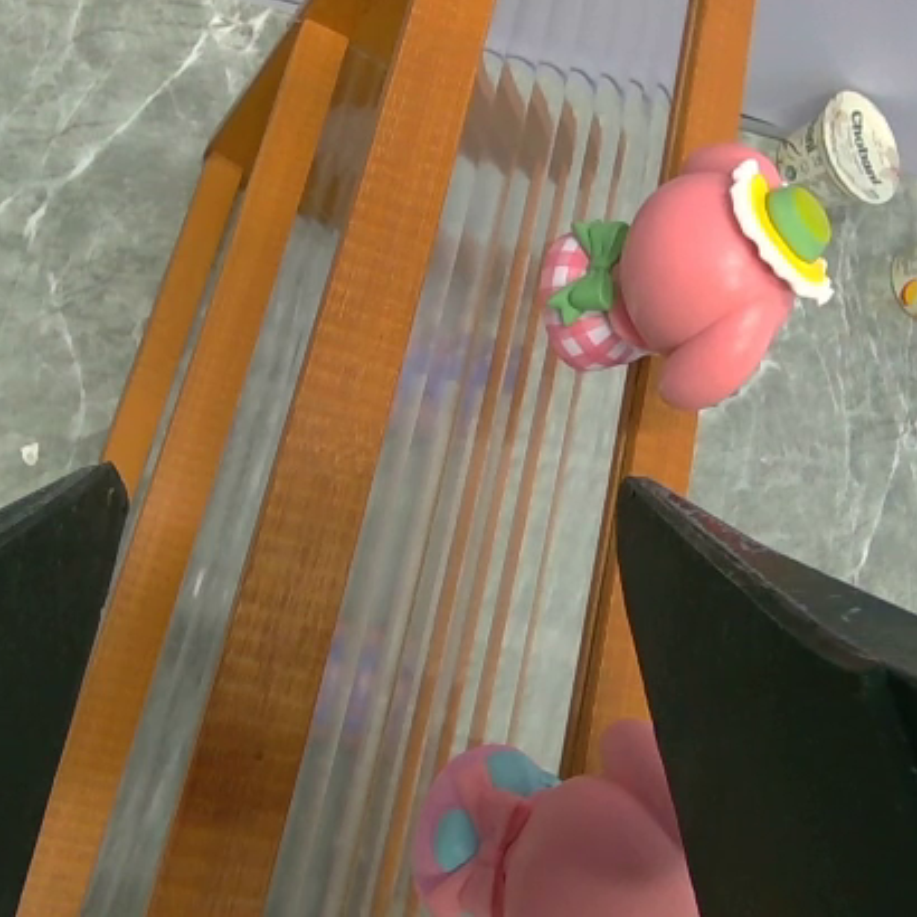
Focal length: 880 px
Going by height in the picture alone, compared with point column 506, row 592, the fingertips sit higher.
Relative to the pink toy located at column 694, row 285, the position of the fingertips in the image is lower.
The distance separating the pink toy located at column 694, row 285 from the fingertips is 80 millimeters.
